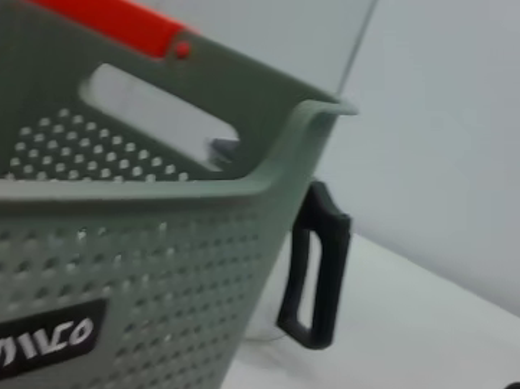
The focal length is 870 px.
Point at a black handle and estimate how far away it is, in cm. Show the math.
Pixel: (320, 215)
Edge pixels: (302, 346), (328, 193)
Apparent span = sqrt((328 - 302)**2 + (346 - 193)**2) = 155 px
True span ~ 10.3 cm
Depth = focal length * true span / apparent span = 870 * 10.3 / 155 = 57.8 cm
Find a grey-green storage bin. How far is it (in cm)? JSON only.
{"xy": [38, 313], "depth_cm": 27.3}
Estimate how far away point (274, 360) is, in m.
0.593
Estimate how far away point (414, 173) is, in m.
0.974
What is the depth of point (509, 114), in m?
0.921
